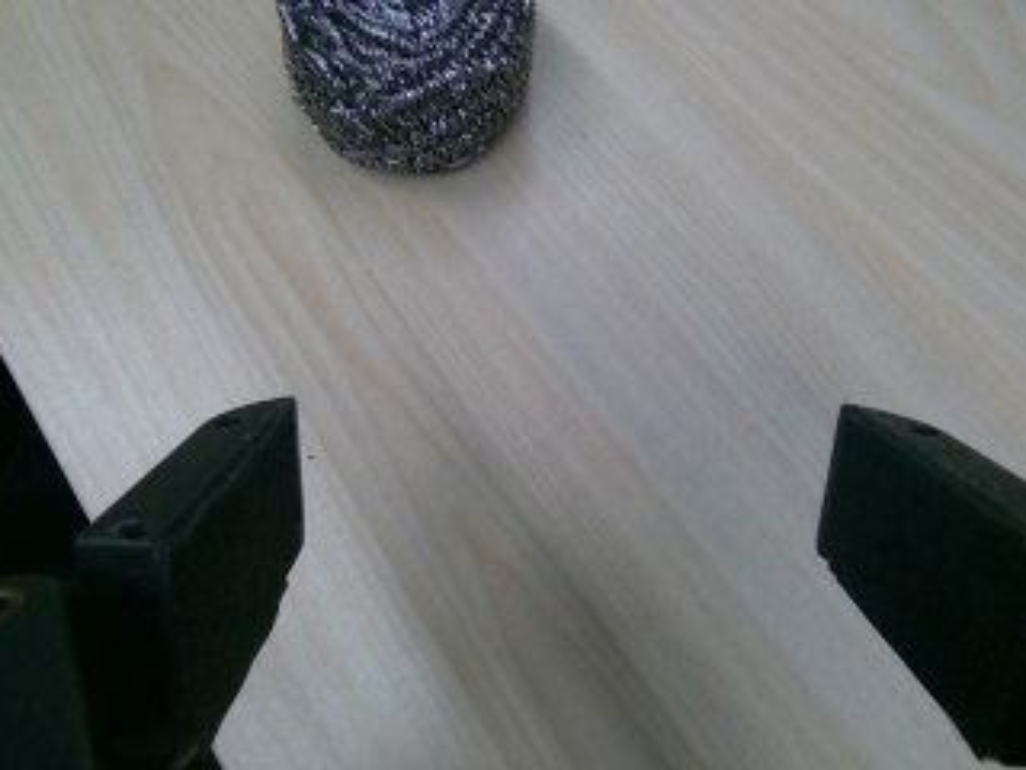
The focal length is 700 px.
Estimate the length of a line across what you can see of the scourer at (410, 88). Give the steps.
Physical span ~ 5.4 cm
Opposite edges: (293, 88), (527, 88)
Span in pixels = 527 - 293 = 234 px
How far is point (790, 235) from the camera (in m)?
0.170
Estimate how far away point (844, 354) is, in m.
0.162
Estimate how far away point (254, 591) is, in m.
0.081
